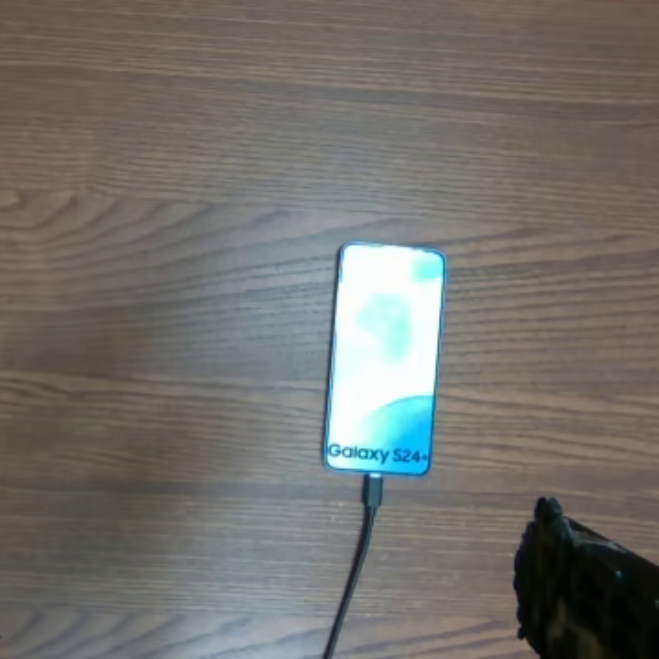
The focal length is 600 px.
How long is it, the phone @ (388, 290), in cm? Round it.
16 centimetres

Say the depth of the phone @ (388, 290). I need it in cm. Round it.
41 centimetres

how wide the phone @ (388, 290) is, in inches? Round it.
3 inches

